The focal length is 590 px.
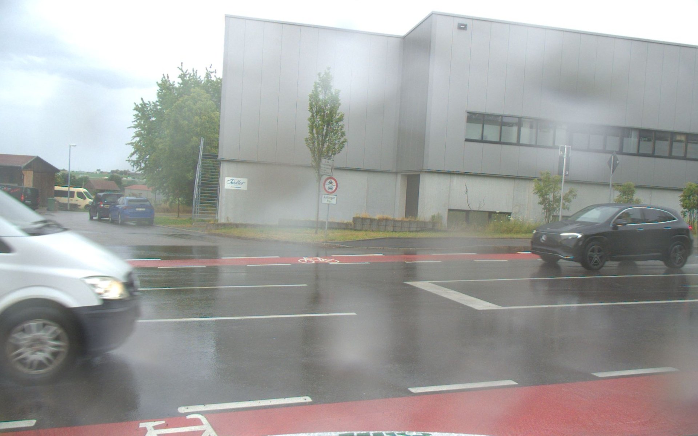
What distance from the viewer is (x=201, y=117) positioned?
198 feet

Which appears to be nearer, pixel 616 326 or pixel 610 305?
pixel 616 326

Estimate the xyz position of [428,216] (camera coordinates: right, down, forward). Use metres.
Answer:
(3.68, 0.11, 29.46)

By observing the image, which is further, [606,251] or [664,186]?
[664,186]

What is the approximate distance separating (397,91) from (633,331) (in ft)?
89.4

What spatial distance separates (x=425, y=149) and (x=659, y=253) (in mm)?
15091

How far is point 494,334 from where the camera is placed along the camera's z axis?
287 inches

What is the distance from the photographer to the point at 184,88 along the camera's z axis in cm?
7255

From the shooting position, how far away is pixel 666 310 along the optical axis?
942 centimetres

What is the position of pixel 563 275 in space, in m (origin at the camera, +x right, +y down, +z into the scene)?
(4.74, 1.31, 13.31)

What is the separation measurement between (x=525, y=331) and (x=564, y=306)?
2089 millimetres

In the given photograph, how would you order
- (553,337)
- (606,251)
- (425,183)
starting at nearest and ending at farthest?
(553,337) → (606,251) → (425,183)

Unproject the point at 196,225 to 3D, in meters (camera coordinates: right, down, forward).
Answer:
(-8.80, 0.56, 32.54)

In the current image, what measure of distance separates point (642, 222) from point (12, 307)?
14197 millimetres

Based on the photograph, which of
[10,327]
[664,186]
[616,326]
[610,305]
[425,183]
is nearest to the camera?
[10,327]

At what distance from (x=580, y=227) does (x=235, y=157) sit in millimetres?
21356

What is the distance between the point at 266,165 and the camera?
32641 millimetres

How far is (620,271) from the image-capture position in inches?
569

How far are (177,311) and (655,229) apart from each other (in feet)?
40.5

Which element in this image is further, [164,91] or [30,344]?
[164,91]

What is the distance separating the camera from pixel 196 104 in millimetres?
69826

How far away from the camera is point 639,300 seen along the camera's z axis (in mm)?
10115

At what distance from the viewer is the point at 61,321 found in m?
5.52
